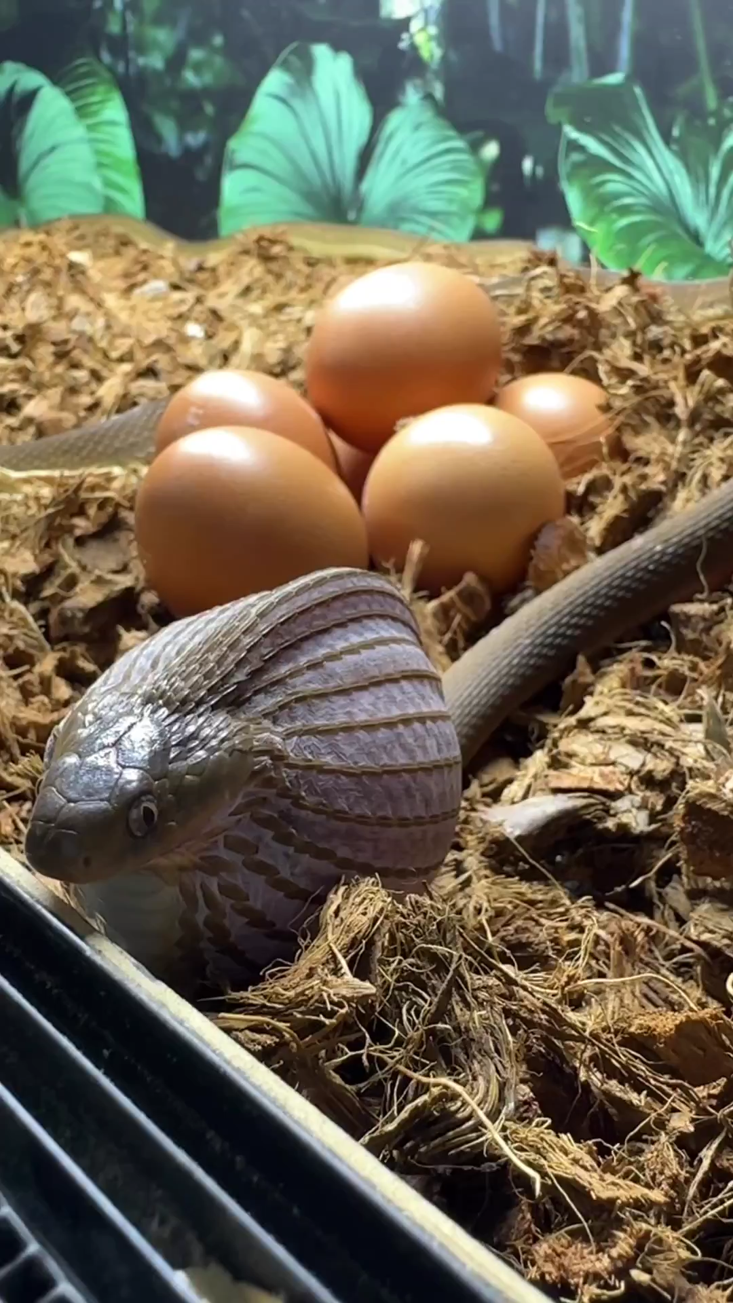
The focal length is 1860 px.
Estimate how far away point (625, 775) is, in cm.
40.4
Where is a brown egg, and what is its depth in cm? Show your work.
Pixel: (239, 519)
Edges: (137, 526), (356, 505)
Span in pixels = √((356 - 137)² + (526 - 505)²) = 220 px
Actual span ≈ 5.2 cm
Distance = focal length × actual span / span in pixels = 1860 × 5.2 / 220 = 44.0 cm
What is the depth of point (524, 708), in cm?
45.4
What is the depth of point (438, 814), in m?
0.335
